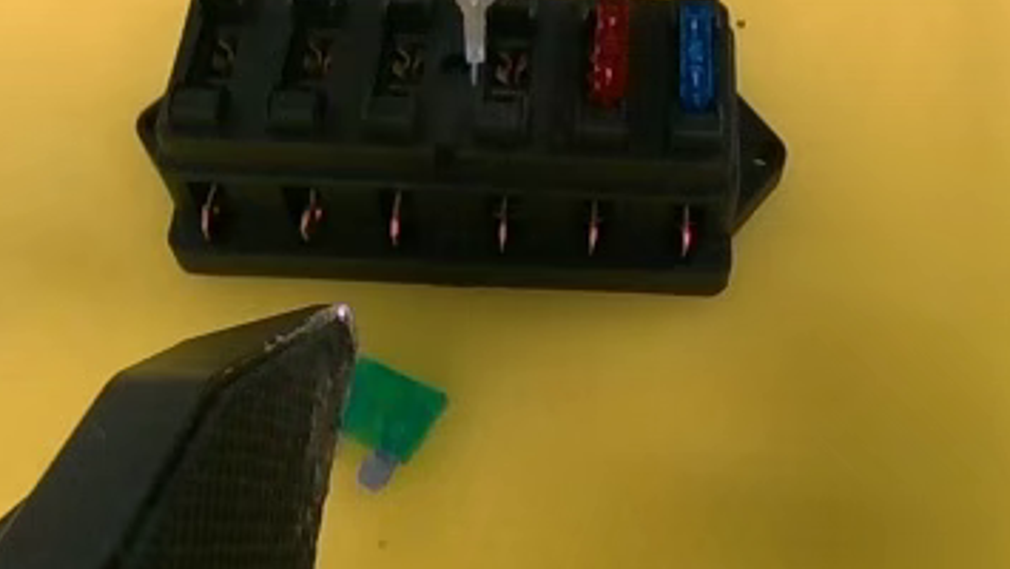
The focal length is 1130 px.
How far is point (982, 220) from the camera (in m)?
0.201
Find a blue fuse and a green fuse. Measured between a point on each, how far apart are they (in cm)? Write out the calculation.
Blue fuse: pixel (695, 12), depth ≈ 17.9 cm
Green fuse: pixel (391, 411), depth ≈ 17.6 cm
Difference in the image plane ≈ 7.9 cm
Depth difference = 17.9 − 17.6 = 0.3 cm
Total distance = √(difference in the image plane² + depth difference²) = √(7.9² + 0.3²) = 7.9 cm
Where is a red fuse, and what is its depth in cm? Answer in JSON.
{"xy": [607, 83], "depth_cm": 17.3}
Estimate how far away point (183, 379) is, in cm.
7.5
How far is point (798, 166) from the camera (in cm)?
20.6
